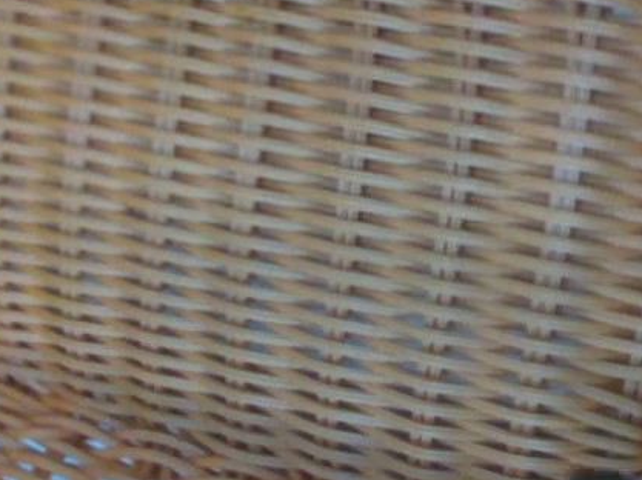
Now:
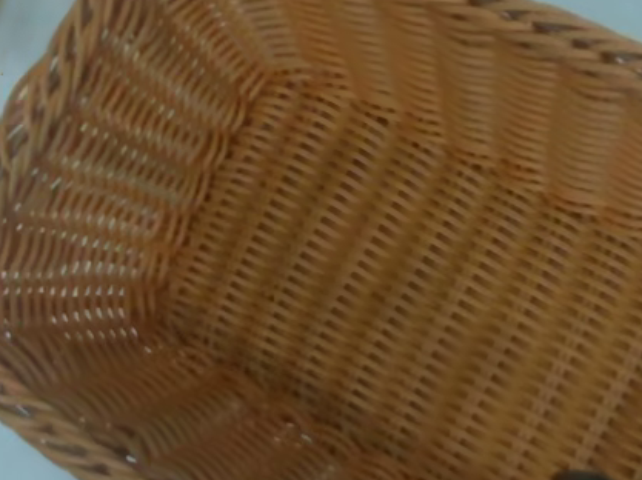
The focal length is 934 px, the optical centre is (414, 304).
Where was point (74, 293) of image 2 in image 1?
out of view
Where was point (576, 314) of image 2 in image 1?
[451, 136]
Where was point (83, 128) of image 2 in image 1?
out of view
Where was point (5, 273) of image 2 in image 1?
out of view
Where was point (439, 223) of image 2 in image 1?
[184, 52]
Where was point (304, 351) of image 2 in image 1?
[70, 327]
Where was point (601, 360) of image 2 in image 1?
[514, 205]
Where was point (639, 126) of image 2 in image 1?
out of view
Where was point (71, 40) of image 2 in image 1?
out of view
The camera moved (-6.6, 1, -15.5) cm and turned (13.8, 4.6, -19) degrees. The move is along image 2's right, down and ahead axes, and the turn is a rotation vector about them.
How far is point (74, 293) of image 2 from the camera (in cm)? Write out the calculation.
In image 1: out of view, so can't triangulate
Depth by eye ≈ 37.2 cm
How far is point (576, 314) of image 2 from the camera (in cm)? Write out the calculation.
In image 1: (451, 136)
Lens distortion: small
Corrected for the turn = (451, 136) rotated by (-13.8, -4.6, 19) degrees = (392, 367)
Shift in x = 392 - 576 = -184 px
Pixels from centre = 392 - 414 = -22 px
Depth = (focal length × move right - pixels from centre × move ahead) / shift = (934 × (-6.6) - (-22) × (-15.5)) / (-184) = (-6164.4 - 341) / (-184) = -6505.4 / (-184) = 35.4 cm
